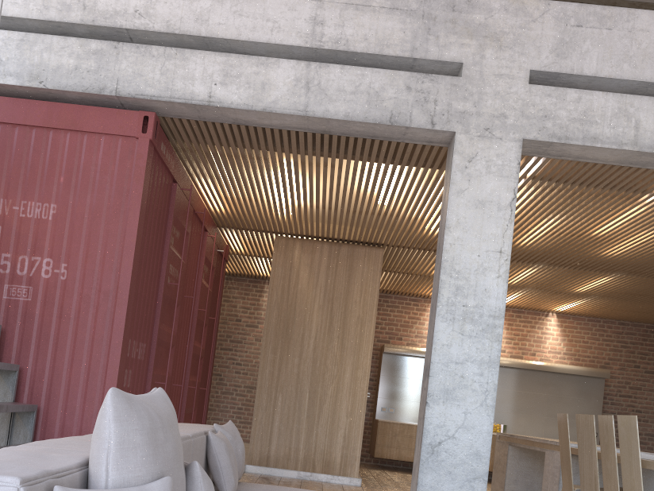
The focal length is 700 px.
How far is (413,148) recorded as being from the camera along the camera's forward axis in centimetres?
664

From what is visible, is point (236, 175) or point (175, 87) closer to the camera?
point (175, 87)

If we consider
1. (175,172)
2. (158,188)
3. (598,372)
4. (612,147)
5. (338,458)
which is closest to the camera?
(612,147)

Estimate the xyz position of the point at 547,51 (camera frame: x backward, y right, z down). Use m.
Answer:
(-5.89, 1.73, -1.50)

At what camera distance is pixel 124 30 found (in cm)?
594

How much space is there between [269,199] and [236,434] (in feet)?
14.6

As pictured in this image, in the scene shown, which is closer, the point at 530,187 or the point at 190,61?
the point at 190,61

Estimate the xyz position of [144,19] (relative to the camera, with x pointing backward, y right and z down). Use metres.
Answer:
(-5.92, -1.47, -1.79)

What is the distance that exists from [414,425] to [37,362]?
25.6 ft

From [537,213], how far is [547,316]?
6297mm

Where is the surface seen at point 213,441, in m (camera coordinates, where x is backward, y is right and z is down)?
(-3.44, -0.58, 0.99)

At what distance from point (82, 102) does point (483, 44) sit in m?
3.29

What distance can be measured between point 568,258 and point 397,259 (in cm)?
245

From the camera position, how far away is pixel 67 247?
562cm

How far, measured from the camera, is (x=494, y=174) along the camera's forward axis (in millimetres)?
5664

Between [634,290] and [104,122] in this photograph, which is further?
[634,290]

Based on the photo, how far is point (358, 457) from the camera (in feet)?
29.2

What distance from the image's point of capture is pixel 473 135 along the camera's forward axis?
5733 mm

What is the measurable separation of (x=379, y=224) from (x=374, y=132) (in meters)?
2.91

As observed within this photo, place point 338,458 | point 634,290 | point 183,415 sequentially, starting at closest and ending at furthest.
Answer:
point 183,415 < point 338,458 < point 634,290

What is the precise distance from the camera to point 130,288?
18.2 ft

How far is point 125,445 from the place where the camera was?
1.58m

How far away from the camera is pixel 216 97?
19.0 feet
